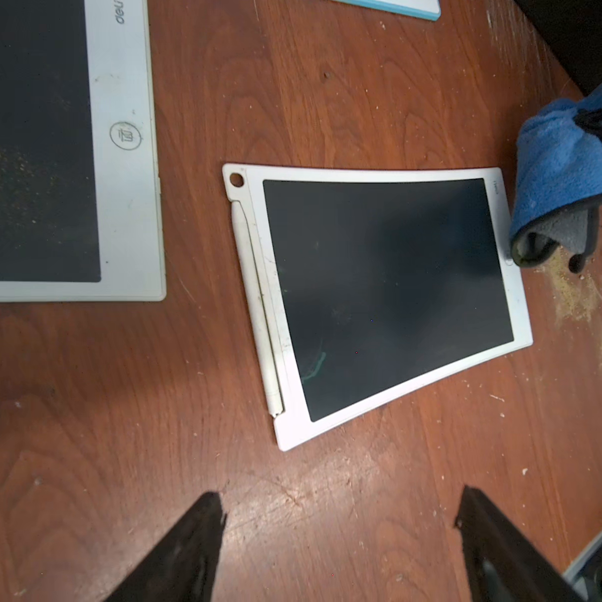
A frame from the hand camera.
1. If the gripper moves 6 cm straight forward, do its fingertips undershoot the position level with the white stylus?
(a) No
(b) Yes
(b) Yes
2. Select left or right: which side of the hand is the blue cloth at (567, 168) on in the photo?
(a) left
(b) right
(b) right
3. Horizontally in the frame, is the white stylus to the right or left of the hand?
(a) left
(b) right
(a) left
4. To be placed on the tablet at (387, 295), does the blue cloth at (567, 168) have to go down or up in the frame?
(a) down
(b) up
(a) down
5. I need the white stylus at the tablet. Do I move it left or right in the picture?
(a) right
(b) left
(a) right
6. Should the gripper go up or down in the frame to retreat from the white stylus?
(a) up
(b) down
(b) down
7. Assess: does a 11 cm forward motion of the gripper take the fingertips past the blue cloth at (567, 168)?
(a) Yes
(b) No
(b) No
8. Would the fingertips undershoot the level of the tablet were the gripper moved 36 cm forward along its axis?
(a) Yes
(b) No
(b) No
